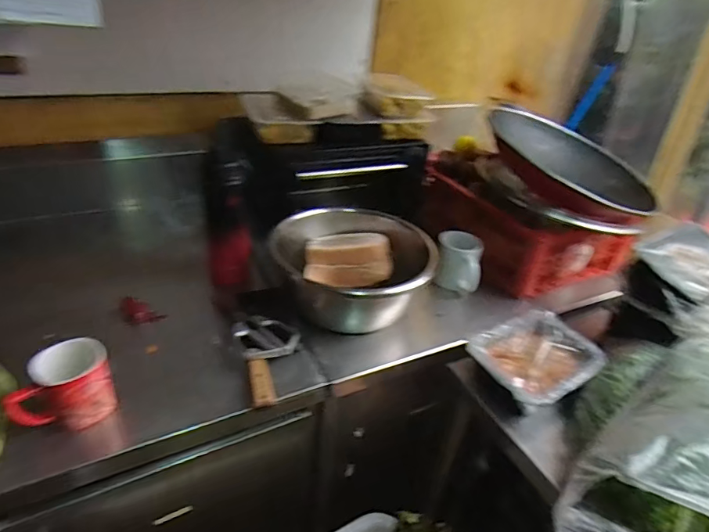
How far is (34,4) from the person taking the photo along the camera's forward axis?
1.734 ft

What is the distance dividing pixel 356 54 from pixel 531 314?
74.8 centimetres

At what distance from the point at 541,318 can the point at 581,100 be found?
1.21 metres

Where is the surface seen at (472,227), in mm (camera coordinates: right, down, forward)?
(246, -81, 958)

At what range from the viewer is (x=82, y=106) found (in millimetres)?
947

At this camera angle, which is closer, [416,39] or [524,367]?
[524,367]

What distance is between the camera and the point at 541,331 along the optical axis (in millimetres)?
800

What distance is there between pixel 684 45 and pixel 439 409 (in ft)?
2.59

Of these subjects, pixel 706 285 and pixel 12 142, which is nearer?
pixel 706 285

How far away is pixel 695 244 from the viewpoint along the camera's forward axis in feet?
2.61

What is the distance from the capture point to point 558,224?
804mm

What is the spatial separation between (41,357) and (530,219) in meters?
0.77

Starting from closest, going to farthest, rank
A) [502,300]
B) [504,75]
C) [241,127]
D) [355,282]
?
1. [355,282]
2. [502,300]
3. [241,127]
4. [504,75]

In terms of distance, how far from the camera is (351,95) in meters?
0.94

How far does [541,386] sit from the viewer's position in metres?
0.68

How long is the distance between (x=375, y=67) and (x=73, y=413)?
996 millimetres

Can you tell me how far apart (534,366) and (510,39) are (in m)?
0.82

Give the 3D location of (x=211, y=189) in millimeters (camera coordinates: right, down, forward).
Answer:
(-242, -129, 776)

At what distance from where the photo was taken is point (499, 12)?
1.10 meters

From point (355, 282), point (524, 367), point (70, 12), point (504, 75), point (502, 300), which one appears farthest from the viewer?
point (504, 75)

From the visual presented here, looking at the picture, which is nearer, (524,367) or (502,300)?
(524,367)

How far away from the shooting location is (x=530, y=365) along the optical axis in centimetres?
71.5

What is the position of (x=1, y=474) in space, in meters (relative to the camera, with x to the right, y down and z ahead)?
(-0.418, 0.247, 0.543)
